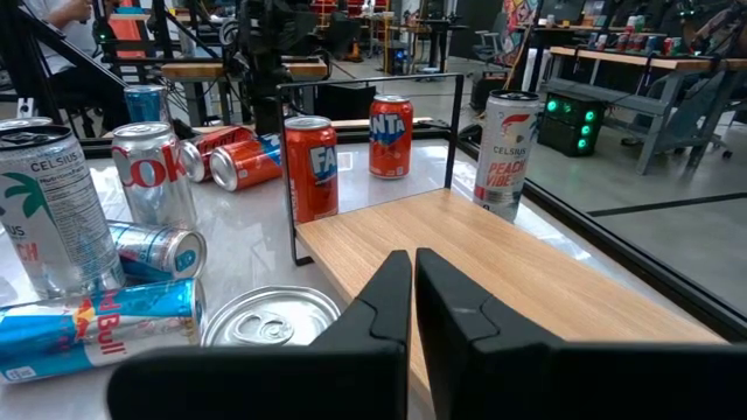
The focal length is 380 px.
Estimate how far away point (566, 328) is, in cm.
26.0
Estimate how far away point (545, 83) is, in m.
3.906
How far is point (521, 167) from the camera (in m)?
0.458
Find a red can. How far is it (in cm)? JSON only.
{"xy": [390, 132], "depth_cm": 57.0}
